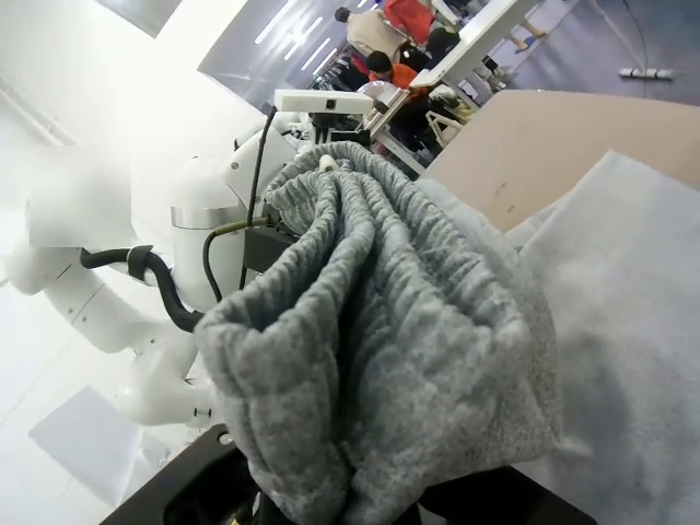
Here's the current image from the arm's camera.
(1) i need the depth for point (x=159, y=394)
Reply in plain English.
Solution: Along the camera's viewing axis, point (x=159, y=394) is 25.0 inches out.
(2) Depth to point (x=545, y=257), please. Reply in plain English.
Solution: The distance from the camera to point (x=545, y=257) is 11.7 inches.
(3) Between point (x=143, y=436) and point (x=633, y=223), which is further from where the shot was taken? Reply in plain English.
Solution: Of point (x=633, y=223) and point (x=143, y=436), the one sitting further away is point (x=143, y=436).
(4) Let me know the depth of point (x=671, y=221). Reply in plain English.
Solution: Point (x=671, y=221) appears at a camera distance of 7.9 inches.
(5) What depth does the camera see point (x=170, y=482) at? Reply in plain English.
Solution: In this image, the depth of point (x=170, y=482) is roughly 3.1 inches.
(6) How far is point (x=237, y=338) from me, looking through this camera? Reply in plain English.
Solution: By my estimate, point (x=237, y=338) is 2.8 inches from the camera.
